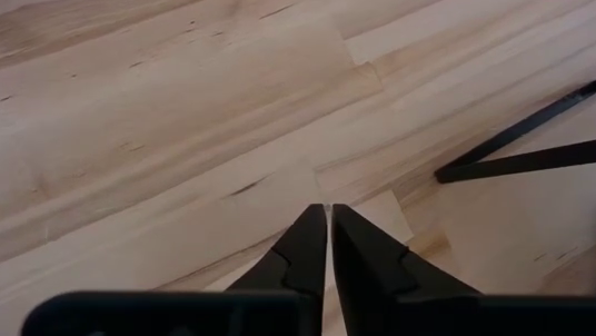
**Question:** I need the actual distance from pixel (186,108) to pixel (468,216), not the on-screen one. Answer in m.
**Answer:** My estimate is 0.233m.

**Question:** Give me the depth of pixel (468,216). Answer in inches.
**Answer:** Its depth is about 11.4in.

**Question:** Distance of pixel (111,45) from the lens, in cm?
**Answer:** Depth: 23.6cm.

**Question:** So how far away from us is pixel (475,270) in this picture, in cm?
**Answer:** About 28.8cm.

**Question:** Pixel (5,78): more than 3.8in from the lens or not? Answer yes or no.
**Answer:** yes

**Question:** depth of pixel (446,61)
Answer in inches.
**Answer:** About 11.8in from the camera.

